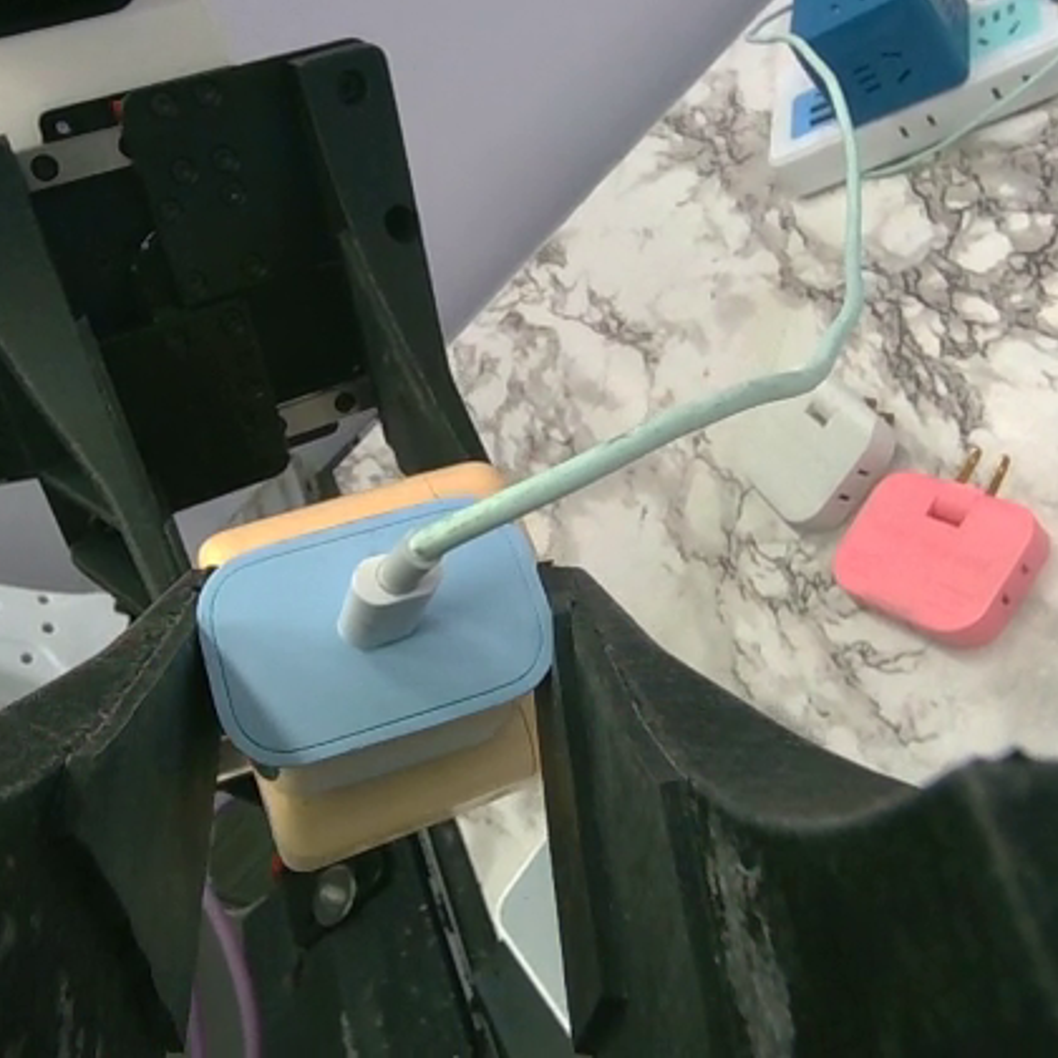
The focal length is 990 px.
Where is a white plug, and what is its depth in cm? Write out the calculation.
Position in the image: (822, 447)
Endpoints: (771, 502), (852, 396)
Size in the image = sqrt((852 - 771)**2 + (502 - 396)**2) = 133 px
Actual size ~ 5.6 cm
Depth = focal length * actual size / size in the image = 990 * 5.6 / 133 = 41.7 cm
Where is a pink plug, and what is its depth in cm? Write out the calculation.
Position in the image: (940, 555)
Endpoints: (872, 494), (1029, 585)
Size in the image = sqrt((1029 - 872)**2 + (585 - 494)**2) = 181 px
Actual size ~ 6.5 cm
Depth = focal length * actual size / size in the image = 990 * 6.5 / 181 = 35.6 cm
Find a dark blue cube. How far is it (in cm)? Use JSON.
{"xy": [877, 6], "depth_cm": 42.6}
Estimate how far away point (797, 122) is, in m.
0.52
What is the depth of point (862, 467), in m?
0.40
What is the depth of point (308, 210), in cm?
23.8
